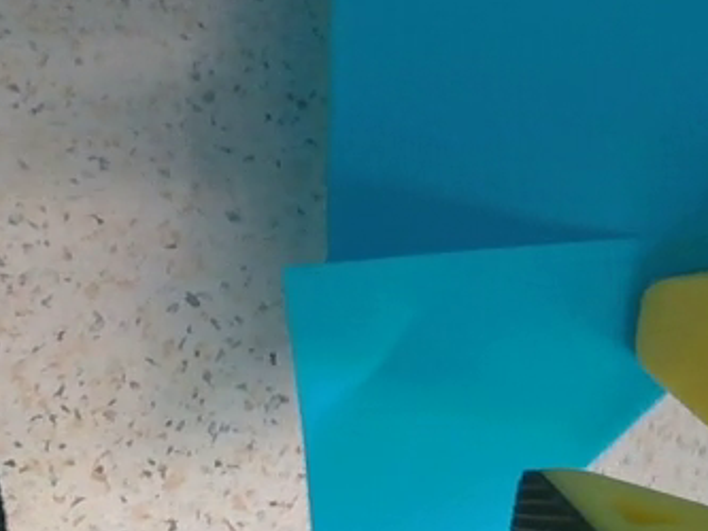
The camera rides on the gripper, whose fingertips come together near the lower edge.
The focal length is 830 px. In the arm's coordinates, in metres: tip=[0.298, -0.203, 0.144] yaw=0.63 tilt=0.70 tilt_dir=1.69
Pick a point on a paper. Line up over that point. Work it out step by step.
Paper: at (590, 13)
Where the gripper would land: (67, 390)
Offset right in the picture ≈ 0.087 m
Offset up in the picture ≈ 0.082 m
Picture right, in the arm's axes = (cos(yaw), sin(yaw)) = (cos(0.63), sin(0.63)) = (0.808, 0.589)
Picture up, in the arm's axes = (-sin(yaw), cos(yaw)) = (-0.589, 0.808)
Move = offset right * picture right + offset up * picture up = 0.087 * (0.808, 0.589) + 0.082 * (-0.589, 0.808) = (0.022, 0.117) m
Target = tip + move = (0.298, -0.203) + (0.022, 0.117) = (0.320, -0.086) m
Length of the move = sqrt(0.022^2 + 0.117^2) = 0.119 m
Lined up already (within 0.02 m)? 0.119 >= 0.02, so no
